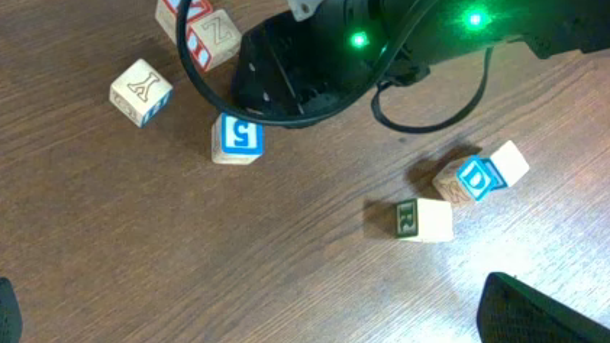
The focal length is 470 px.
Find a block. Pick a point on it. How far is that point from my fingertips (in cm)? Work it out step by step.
Where the fingertips would meet: at (247, 301), depth ≈ 9.5 cm
Block: at (139, 90), depth ≈ 31.8 cm
Forward = object depth − fingertip depth = 31.8 − 9.5 = 22.3 cm
Right of the fingertips ≈ -7.5 cm
Down from the fingertips ≈ -6.4 cm
Straight-line distance = √(forward² + right² + down²) = √(22.3² + (-7.5)² + (-6.4)²) = 24.4 cm
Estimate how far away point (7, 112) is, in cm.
32.0
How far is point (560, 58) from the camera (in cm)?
49.3
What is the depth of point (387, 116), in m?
0.409
